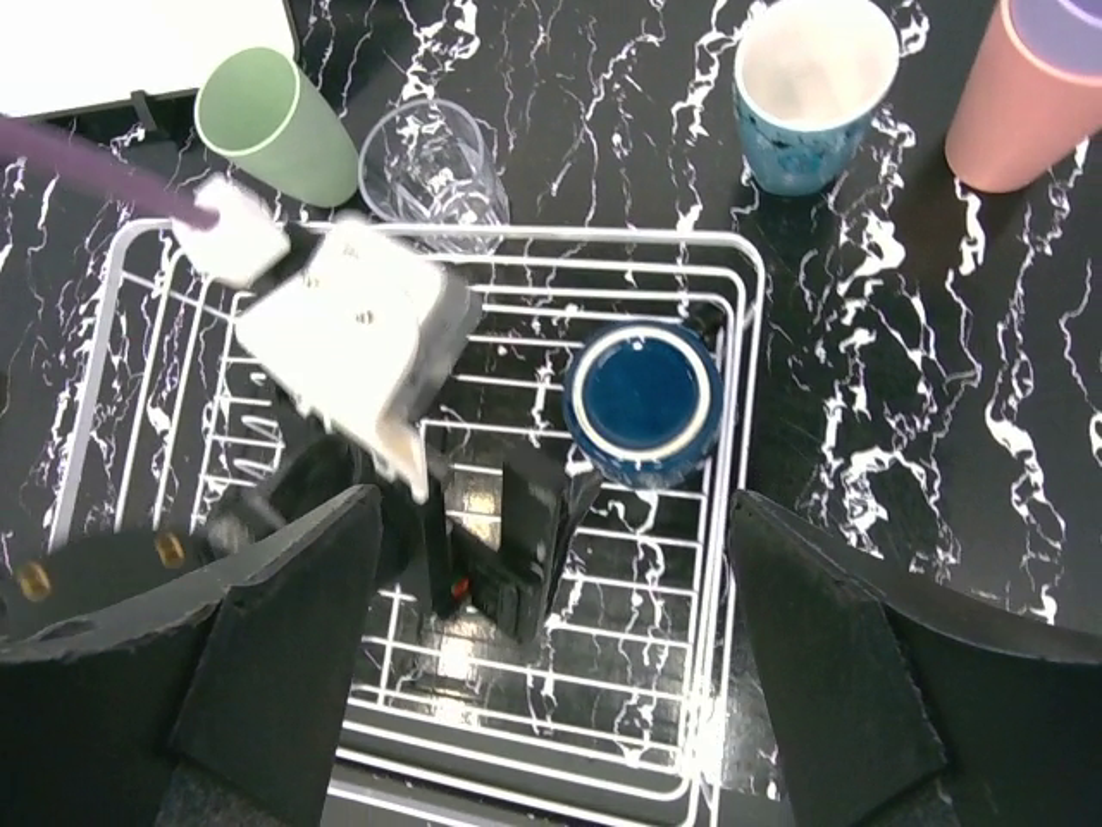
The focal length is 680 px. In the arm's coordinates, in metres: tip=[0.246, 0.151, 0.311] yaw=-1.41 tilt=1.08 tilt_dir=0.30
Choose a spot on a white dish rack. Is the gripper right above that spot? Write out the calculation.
White dish rack: at (755, 345)
Going straight down, the gripper lands at: (670, 539)
Error right in the picture ≈ 0.057 m
Error up in the picture ≈ 0.109 m
Picture right, in the arm's axes = (cos(yaw), sin(yaw)) = (cos(-1.41), sin(-1.41)) = (0.160, -0.987)
Picture up, in the arm's axes = (-sin(yaw), cos(yaw)) = (0.987, 0.160)
Move = error right × picture right + error up × picture up = 0.057 × (0.160, -0.987) + 0.109 × (0.987, 0.160) = (0.117, -0.039) m
Target = tip + move = (0.246, 0.151) + (0.117, -0.039) = (0.363, 0.112) m
Distance to move = √(0.117² + (-0.039)²) = 0.123 m
Lined up (within 0.02 m)? 0.123 ≥ 0.02, so no
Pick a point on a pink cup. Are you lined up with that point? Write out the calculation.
Pink cup: at (1033, 87)
Going straight down, the gripper lands at: (670, 539)
Error right in the picture ≈ 0.189 m
Error up in the picture ≈ 0.206 m
Picture right, in the arm's axes = (cos(yaw), sin(yaw)) = (cos(-1.41), sin(-1.41)) = (0.160, -0.987)
Picture up, in the arm's axes = (-sin(yaw), cos(yaw)) = (0.987, 0.160)
Move = error right × picture right + error up × picture up = 0.189 × (0.160, -0.987) + 0.206 × (0.987, 0.160) = (0.234, -0.154) m
Target = tip + move = (0.246, 0.151) + (0.234, -0.154) = (0.480, -0.003) m
Distance to move = √(0.234² + (-0.154)²) = 0.280 m
Lined up (within 0.02 m)? 0.280 ≥ 0.02, so no
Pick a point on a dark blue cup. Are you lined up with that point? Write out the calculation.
Dark blue cup: at (641, 400)
Going straight down, the gripper lands at: (670, 539)
Error right in the picture ≈ -0.003 m
Error up in the picture ≈ 0.068 m
Picture right, in the arm's axes = (cos(yaw), sin(yaw)) = (cos(-1.41), sin(-1.41)) = (0.160, -0.987)
Picture up, in the arm's axes = (-sin(yaw), cos(yaw)) = (0.987, 0.160)
Move = error right × picture right + error up × picture up = -0.003 × (0.160, -0.987) + 0.068 × (0.987, 0.160) = (0.067, 0.014) m
Target = tip + move = (0.246, 0.151) + (0.067, 0.014) = (0.313, 0.165) m
Distance to move = √(0.067² + 0.014²) = 0.068 m
Lined up (within 0.02 m)? 0.068 ≥ 0.02, so no
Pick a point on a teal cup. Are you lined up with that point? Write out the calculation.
Teal cup: at (813, 78)
Going straight down, the gripper lands at: (670, 539)
Error right in the picture ≈ 0.100 m
Error up in the picture ≈ 0.261 m
Picture right, in the arm's axes = (cos(yaw), sin(yaw)) = (cos(-1.41), sin(-1.41)) = (0.160, -0.987)
Picture up, in the arm's axes = (-sin(yaw), cos(yaw)) = (0.987, 0.160)
Move = error right × picture right + error up × picture up = 0.100 × (0.160, -0.987) + 0.261 × (0.987, 0.160) = (0.274, -0.057) m
Target = tip + move = (0.246, 0.151) + (0.274, -0.057) = (0.520, 0.094) m
Distance to move = √(0.274² + (-0.057)²) = 0.280 m
Lined up (within 0.02 m)? 0.280 ≥ 0.02, so no
